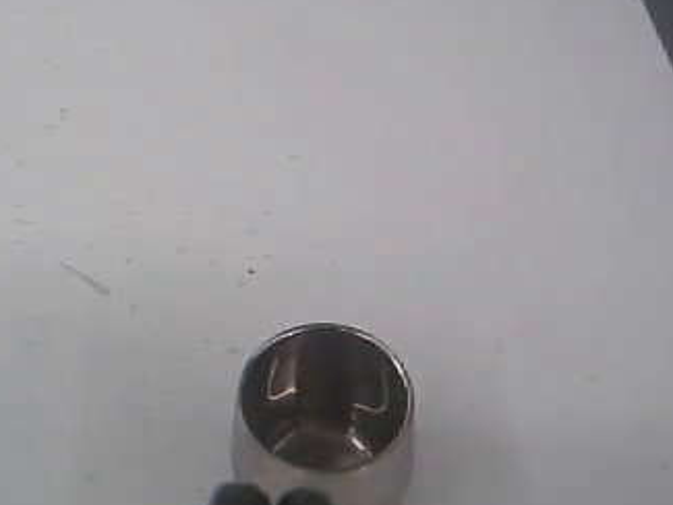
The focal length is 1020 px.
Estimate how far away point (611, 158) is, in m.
0.569
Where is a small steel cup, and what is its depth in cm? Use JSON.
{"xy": [324, 419], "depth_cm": 44.1}
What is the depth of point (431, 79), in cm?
61.4
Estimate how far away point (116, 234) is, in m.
0.541
